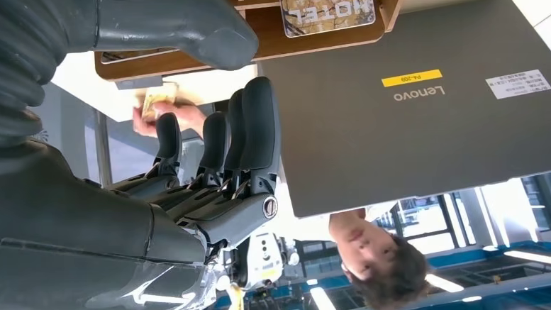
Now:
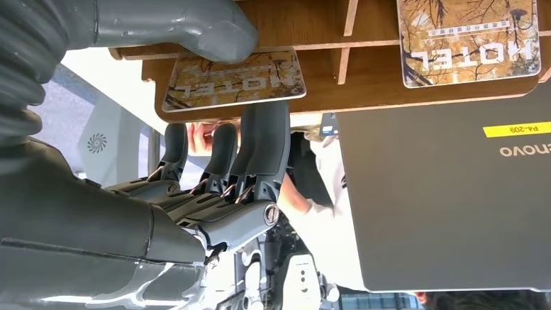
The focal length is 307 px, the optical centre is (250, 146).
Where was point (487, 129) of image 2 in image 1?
[384, 80]
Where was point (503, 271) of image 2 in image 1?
[396, 187]
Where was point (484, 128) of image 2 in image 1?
[382, 80]
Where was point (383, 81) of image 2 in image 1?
[277, 36]
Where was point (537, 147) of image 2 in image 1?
[419, 91]
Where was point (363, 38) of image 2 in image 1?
[253, 2]
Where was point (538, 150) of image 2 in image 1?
[420, 94]
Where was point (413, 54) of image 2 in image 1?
[290, 12]
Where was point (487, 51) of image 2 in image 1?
[340, 7]
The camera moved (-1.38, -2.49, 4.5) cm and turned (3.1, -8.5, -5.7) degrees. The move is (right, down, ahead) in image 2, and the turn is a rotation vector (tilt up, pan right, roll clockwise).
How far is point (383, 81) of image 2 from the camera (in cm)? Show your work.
Match in image 1: (277, 36)
Lens distortion: small
Corrected for the turn = (277, 36) rotated by (-3.1, 8.5, 5.7) degrees = (333, 57)
Shift in x = 333 − 383 = -50 px
Pixels from centre = 333 − 250 = 83 px
Depth = (focal length × move right − pixels from centre × move ahead) / shift = (307 × (-1.38) − 83 × 4.5) / (-50) = (-423.66 − 373.5) / (-50) = -797.16 / (-50) = 15.9 cm
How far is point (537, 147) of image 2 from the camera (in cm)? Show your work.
Match in image 1: (419, 91)
Lens distortion: small
Corrected for the turn = (419, 91) rotated by (-3.1, 8.5, 5.7) degrees = (487, 124)
Shift in x = 487 − 537 = -50 px
Pixels from centre = 487 − 250 = 237 px
Depth = (focal length × move right − pixels from centre × move ahead) / shift = (307 × (-1.38) − 237 × 4.5) / (-50) = (-423.66 − 1066.5) / (-50) = -1490.16 / (-50) = 29.8 cm
